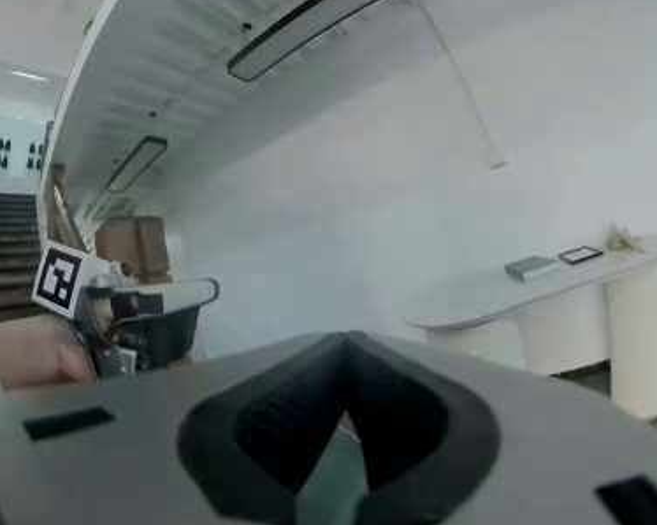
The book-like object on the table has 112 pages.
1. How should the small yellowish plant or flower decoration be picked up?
Grip it gently and low down so its delicate upper parts aren't crushed.
2. The spot at pixel (x=320, y=20) and the spot at pixel (x=443, y=106): which of them is farther from the lens?
the spot at pixel (x=443, y=106)
3. Find the real distance, not the image one, between the spot at pixel (x=329, y=136) and the spot at pixel (x=132, y=241).
~57.7 inches
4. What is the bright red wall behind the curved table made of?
The wall behind the table is white, not red, and its material can't be told from the photo.
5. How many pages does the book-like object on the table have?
112 pages.
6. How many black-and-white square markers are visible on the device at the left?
One.
7. distance camera the spot at pixel (x=132, y=241)
~24.5 inches
8. I need to know which is nearer the camera, the spot at pixel (x=512, y=107) or the table located at (x=547, y=292).
the table located at (x=547, y=292)
